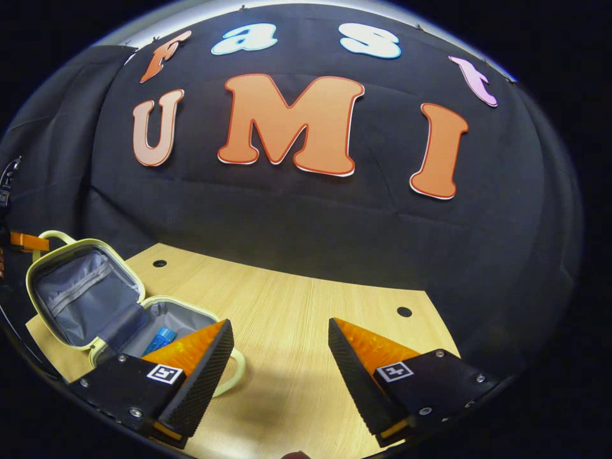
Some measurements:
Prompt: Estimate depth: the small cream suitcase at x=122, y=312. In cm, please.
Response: 26.3

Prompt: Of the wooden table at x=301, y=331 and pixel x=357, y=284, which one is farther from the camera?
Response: pixel x=357, y=284

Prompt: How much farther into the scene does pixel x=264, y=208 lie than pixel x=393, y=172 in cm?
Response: 9.2

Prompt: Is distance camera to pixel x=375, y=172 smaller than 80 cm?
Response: Yes.

